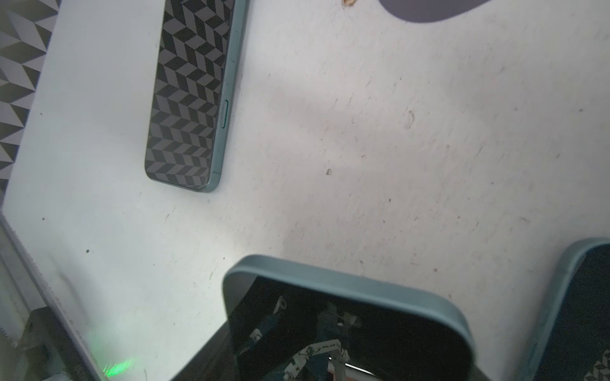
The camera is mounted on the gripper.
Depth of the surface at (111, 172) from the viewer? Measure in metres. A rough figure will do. Roughly 0.19 meters
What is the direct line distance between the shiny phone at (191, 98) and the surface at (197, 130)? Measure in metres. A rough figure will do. Roughly 0.02 meters
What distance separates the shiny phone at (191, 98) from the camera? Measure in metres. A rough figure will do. Roughly 0.14 meters
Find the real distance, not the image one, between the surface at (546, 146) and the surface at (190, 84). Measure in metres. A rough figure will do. Roughly 0.20 meters
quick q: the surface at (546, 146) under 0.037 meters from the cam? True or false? False
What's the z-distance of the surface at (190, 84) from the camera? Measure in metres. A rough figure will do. Roughly 0.14 meters
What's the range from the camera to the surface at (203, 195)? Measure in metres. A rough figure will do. Roughly 0.15 meters
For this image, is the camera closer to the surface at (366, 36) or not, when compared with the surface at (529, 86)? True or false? False
